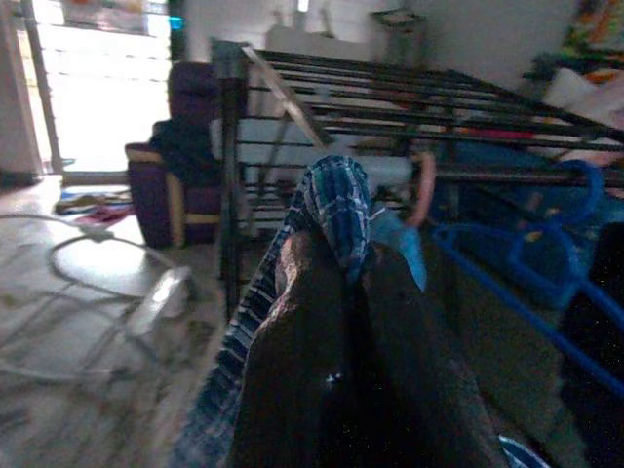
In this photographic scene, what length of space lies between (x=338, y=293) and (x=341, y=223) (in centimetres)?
1.6

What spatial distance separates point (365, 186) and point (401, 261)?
1.9cm

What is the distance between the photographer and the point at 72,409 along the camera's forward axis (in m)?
0.978

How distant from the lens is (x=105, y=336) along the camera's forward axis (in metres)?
1.193

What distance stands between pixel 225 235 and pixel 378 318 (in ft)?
2.708

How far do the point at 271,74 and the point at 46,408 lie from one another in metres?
0.981

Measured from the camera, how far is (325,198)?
0.085 m

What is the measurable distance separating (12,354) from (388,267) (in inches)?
54.84

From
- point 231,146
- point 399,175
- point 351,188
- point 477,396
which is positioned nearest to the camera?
point 477,396

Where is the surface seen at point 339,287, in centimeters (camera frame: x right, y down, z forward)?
(0.5, 1.0, 7.2)

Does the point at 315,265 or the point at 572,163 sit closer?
the point at 315,265

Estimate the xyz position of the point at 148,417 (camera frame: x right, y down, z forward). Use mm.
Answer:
(-412, 461, 978)

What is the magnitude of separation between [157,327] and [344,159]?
132.2cm

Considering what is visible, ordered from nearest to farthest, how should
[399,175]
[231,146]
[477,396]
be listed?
[477,396]
[399,175]
[231,146]

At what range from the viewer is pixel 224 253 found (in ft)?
2.836

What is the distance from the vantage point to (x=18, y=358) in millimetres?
1099

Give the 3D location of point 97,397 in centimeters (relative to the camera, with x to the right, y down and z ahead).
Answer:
(-56.0, 42.5, 101.2)

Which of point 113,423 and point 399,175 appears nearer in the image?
point 399,175

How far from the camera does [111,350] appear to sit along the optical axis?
45.15 inches

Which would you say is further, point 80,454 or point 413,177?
point 80,454

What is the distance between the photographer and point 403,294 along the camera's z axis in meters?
0.068

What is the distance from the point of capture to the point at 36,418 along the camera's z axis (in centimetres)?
94.7

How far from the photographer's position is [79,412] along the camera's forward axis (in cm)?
96.9
